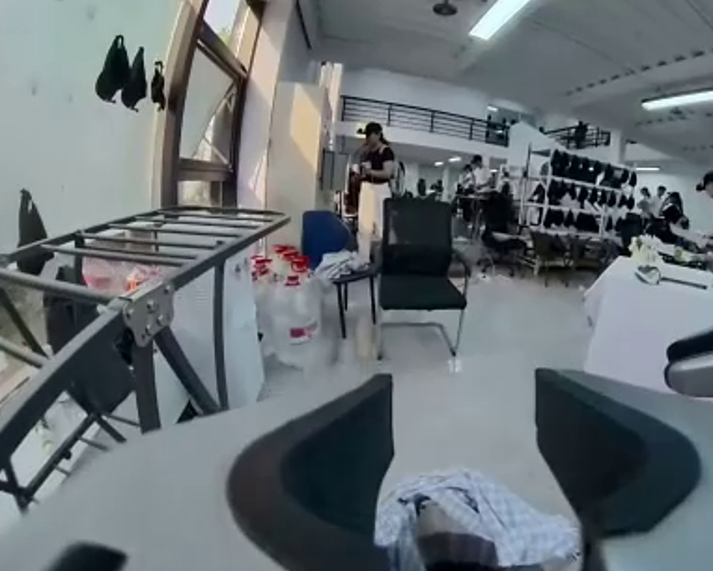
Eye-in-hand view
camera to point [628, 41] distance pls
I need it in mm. ~1184mm
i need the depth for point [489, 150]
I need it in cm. ~408.8cm
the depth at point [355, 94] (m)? ~4.172m
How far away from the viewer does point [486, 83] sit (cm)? ~288.1cm
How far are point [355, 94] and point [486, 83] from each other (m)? ~2.233m
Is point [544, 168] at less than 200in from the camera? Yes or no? yes
